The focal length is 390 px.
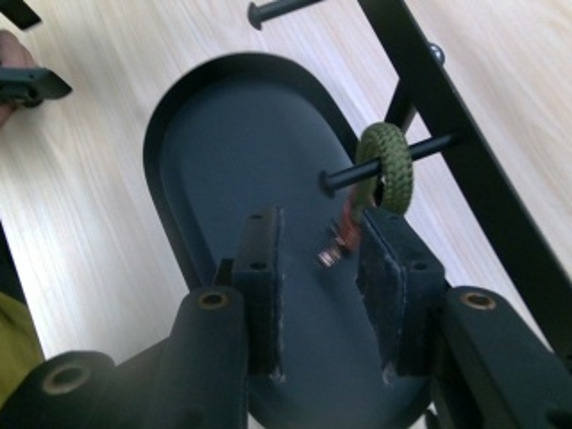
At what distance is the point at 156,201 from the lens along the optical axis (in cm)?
29.0

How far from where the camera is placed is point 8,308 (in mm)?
373

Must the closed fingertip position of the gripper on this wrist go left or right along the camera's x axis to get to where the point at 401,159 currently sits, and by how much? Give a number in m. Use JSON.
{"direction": "right", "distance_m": 0.025}

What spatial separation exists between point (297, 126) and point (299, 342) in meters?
0.167

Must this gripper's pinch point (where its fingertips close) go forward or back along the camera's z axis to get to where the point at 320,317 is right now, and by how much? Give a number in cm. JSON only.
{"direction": "forward", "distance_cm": 17.0}

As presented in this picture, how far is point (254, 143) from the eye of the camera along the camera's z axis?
0.314 m

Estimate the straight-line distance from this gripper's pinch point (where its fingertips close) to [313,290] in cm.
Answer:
18.1

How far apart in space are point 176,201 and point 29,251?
0.127 metres

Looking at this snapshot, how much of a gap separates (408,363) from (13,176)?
364 mm

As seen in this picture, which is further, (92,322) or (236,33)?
(236,33)

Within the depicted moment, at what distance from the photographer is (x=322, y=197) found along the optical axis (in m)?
0.300

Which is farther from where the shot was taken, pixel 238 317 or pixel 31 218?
pixel 31 218

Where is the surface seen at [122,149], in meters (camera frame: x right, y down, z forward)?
(-0.137, -0.055, 0.325)

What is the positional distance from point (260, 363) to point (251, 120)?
26.5 centimetres

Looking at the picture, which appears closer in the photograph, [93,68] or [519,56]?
[519,56]

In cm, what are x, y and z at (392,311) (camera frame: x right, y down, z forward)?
(2.2, 2.0, 7.9)

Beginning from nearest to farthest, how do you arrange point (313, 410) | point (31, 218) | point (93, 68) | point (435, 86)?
point (435, 86) → point (313, 410) → point (31, 218) → point (93, 68)

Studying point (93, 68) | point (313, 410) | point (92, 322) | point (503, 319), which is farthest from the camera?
point (93, 68)

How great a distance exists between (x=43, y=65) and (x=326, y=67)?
254mm

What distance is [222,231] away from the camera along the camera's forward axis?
0.991 ft

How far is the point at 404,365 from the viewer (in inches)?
3.07

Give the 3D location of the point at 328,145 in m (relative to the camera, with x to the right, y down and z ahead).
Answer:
(0.033, -0.055, 0.309)

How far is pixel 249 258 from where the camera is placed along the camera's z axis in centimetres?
8.0

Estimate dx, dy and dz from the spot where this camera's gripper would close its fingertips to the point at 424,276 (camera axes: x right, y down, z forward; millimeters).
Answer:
(17, 5, -39)

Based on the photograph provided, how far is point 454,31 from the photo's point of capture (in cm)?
32.4

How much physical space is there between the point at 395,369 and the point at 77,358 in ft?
0.192

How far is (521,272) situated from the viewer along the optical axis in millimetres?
106
